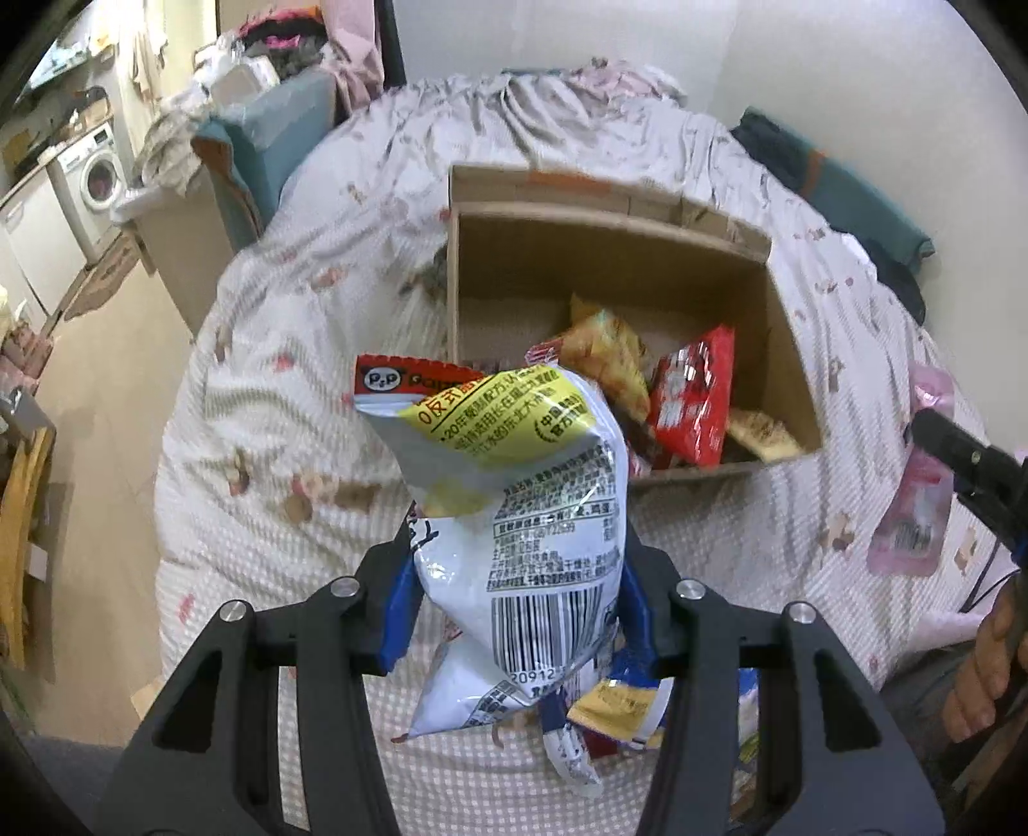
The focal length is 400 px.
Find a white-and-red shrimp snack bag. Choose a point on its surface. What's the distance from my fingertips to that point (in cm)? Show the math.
Where the fingertips would meet: at (515, 515), depth ≈ 13.1 cm
White-and-red shrimp snack bag: at (512, 462), depth ≈ 8.6 cm
Ahead = object depth − fingertip depth = 8.6 − 13.1 = -4.5 cm
Right of the fingertips ≈ -0.1 cm
Down from the fingertips ≈ -2.4 cm
Straight-line distance = √(ahead² + right² + down²) = √((-4.5)² + (-0.1)² + (-2.4)²) = 5.1 cm
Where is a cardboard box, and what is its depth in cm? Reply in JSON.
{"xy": [673, 265], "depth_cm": 30.9}
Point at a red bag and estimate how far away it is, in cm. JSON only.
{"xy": [691, 393], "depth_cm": 26.4}
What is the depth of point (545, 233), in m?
0.271
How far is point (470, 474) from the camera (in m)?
0.086
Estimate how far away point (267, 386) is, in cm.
30.6
